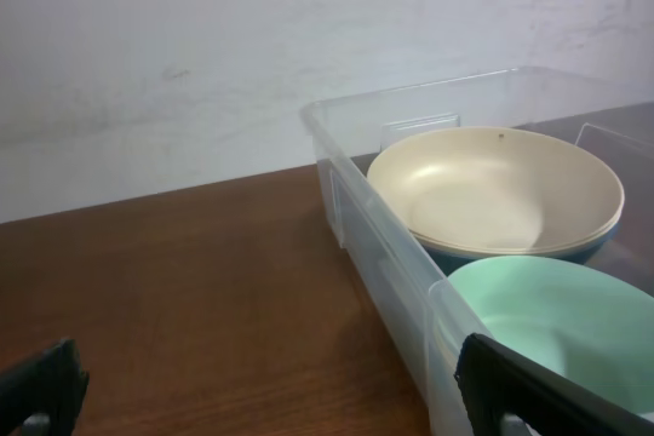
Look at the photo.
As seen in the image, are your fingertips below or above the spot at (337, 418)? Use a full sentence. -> The fingertips appear above the spot at (337, 418) in the image.
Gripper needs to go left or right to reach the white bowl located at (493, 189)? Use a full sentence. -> With respect to the fingers, the white bowl located at (493, 189) is located on the right.
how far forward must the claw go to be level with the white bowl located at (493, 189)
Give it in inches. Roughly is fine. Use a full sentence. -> In the pointing direction, the distance still to close between the jaws and the white bowl located at (493, 189) is 12 in.
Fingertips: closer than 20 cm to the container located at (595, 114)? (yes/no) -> no
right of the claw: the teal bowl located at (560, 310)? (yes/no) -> yes
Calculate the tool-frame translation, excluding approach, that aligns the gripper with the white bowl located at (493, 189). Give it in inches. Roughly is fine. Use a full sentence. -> To center the white bowl located at (493, 189) on the tool axis, the gripper moves 9 in to the right and 3 in down.
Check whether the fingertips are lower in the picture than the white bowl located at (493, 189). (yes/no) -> Yes.
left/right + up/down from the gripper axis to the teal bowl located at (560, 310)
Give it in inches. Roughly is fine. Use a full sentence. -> The sideways and vertical offset from the gripper's axis to the teal bowl located at (560, 310) is 8 in to the right and 4 in down.
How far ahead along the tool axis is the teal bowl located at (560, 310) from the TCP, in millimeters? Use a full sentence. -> The gripper's remaining advance to be level with the teal bowl located at (560, 310) is 141 mm.
